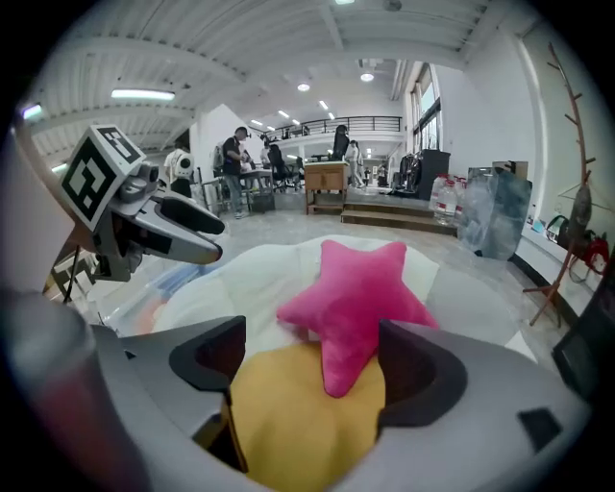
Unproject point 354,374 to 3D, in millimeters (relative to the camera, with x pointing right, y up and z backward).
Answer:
(79, -238, -217)

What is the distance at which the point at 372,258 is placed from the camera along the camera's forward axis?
329 mm

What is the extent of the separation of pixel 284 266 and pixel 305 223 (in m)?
1.493

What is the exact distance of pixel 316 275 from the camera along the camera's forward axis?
442 millimetres

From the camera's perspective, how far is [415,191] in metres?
2.145

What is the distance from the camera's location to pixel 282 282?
1.376 ft

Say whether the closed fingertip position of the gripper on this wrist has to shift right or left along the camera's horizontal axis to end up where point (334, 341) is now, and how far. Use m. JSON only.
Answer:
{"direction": "right", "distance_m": 0.050}

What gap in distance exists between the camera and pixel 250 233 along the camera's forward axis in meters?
1.615

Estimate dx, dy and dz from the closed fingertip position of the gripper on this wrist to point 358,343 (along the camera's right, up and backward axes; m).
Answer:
(0.092, -0.122, -0.125)

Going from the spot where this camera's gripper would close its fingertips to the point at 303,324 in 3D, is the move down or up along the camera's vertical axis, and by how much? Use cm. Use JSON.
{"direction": "down", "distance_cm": 11.8}

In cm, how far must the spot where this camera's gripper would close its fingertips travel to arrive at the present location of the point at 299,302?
22.7

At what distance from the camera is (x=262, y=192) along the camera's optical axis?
2711mm

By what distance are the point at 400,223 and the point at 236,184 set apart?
2701 mm

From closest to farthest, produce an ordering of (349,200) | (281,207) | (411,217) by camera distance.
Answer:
(411,217) → (349,200) → (281,207)

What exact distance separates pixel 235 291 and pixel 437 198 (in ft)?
7.610

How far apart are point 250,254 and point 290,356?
0.349 meters

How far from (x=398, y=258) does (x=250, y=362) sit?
42.9 centimetres

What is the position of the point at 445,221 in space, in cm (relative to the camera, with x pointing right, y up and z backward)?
(168.7, 33.7, -144.7)

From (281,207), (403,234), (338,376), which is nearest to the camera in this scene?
(338,376)

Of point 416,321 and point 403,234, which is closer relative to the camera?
point 416,321

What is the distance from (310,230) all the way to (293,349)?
1414mm

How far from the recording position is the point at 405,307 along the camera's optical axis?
0.244 metres

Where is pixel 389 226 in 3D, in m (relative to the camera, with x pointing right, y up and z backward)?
(0.955, 0.269, -1.663)

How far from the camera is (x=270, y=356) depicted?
0.936ft

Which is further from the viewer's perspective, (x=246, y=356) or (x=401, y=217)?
(x=401, y=217)

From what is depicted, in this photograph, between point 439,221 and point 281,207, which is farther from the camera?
point 281,207

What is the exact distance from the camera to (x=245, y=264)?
1.468 feet
